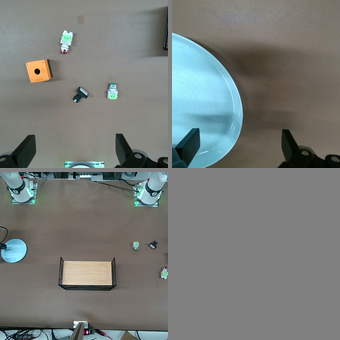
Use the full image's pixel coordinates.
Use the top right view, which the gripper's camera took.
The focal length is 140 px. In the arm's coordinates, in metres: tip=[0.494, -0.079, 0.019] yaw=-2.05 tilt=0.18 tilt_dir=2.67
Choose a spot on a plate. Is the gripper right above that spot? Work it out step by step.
Plate: at (178, 99)
Spot straight below the gripper: (242, 126)
Error right in the image ~ -0.080 m
Error up in the image ~ 0.034 m
Image right, in the arm's axes = (cos(yaw), sin(yaw)) = (cos(-2.05), sin(-2.05)) = (-0.461, -0.887)
Image up, in the arm's axes = (-sin(yaw), cos(yaw)) = (0.887, -0.461)
Move = error right * image right + error up * image up = -0.080 * (-0.461, -0.887) + 0.034 * (0.887, -0.461) = (0.067, 0.055) m
Target = tip + move = (0.494, -0.079) + (0.067, 0.055) = (0.561, -0.024) m
Length of the move = sqrt(0.067**2 + 0.055**2) = 0.087 m
Lined up (within 0.02 m)? 0.087 >= 0.02, so no
